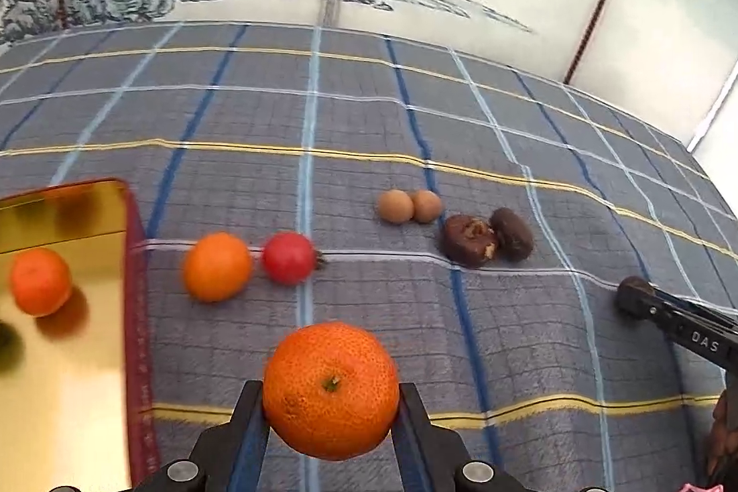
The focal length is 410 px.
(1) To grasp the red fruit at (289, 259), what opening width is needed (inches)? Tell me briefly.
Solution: 1.3 inches, roughly.
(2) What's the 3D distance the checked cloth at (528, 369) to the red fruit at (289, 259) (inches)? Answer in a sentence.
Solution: It's about 6.0 inches.
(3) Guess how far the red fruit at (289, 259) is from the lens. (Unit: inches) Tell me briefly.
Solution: Close to 9.2 inches.
